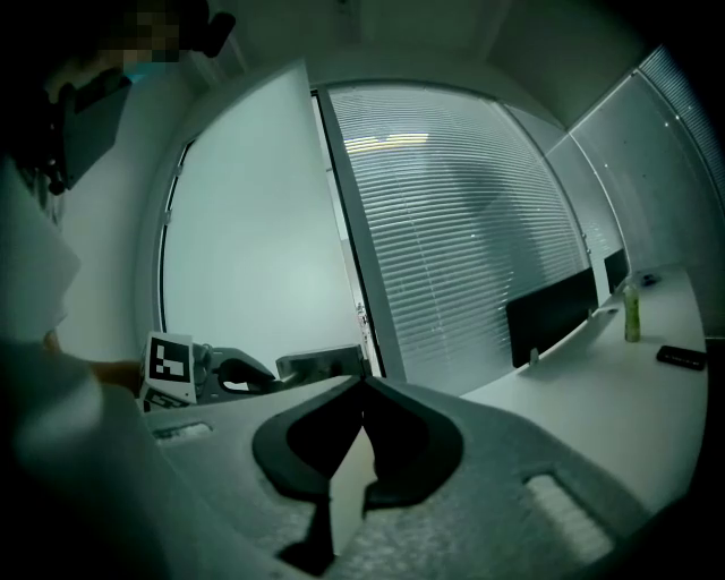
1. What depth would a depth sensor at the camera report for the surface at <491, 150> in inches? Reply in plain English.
The z-distance from the camera to the surface at <491, 150> is 22.5 in.
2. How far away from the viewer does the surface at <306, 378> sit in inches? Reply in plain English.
The surface at <306, 378> lies at roughly 10.0 in from the camera.
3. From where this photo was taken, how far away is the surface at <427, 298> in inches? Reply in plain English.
The distance from the camera to the surface at <427, 298> is 19.5 in.
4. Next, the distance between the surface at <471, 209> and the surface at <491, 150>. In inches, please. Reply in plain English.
The Euclidean distance from the surface at <471, 209> to the surface at <491, 150> measures 17.1 in.
